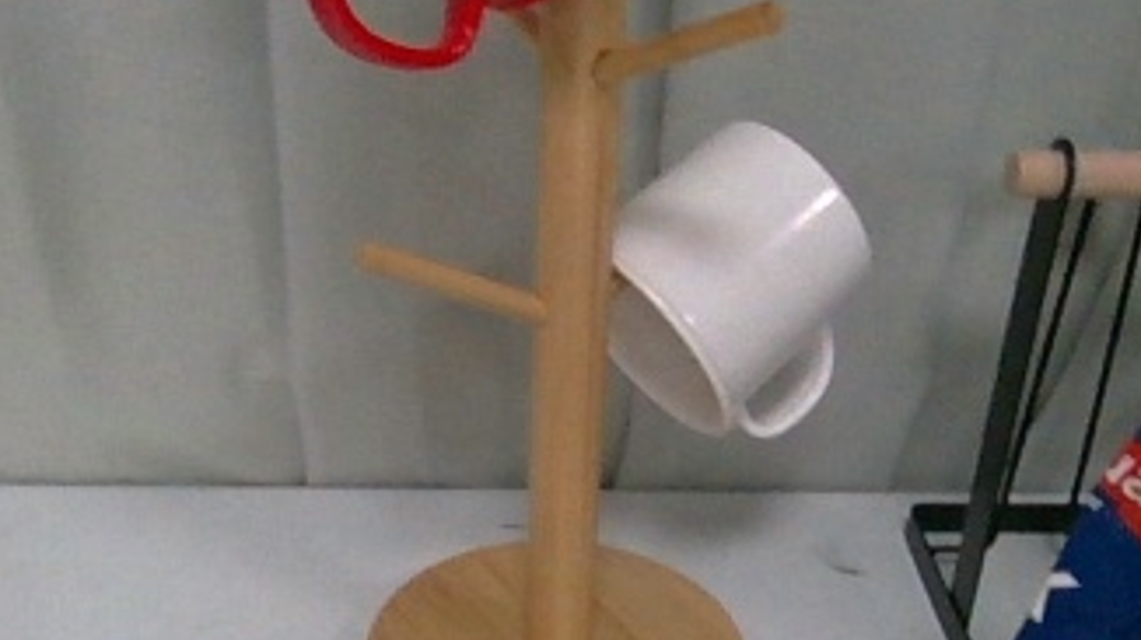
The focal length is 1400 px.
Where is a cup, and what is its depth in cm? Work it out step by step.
Pixel: (740, 246)
Endpoints: (683, 426), (778, 133)
Size in pixels = √((778 - 683)² + (426 - 133)²) = 308 px
True size ≈ 9.1 cm
Distance from the camera = focal length · true size / size in pixels = 1400 · 9.1 / 308 = 41.4 cm
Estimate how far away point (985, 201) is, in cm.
46.8
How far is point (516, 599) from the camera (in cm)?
47.7
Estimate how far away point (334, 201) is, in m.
0.454
